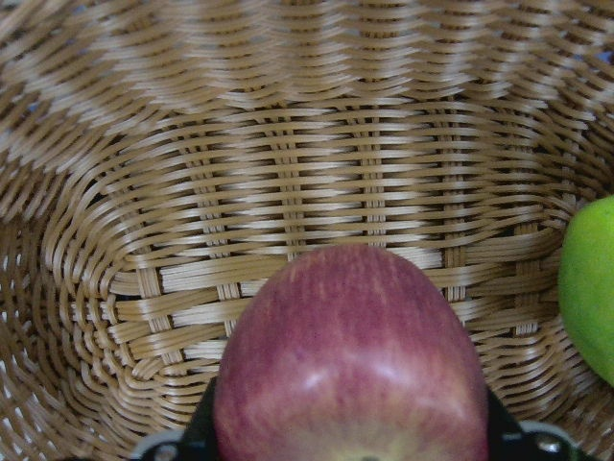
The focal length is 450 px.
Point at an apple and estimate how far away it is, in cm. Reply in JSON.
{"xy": [350, 364], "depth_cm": 11.6}
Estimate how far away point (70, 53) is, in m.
0.14
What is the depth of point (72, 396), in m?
0.20
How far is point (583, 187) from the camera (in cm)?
19.9
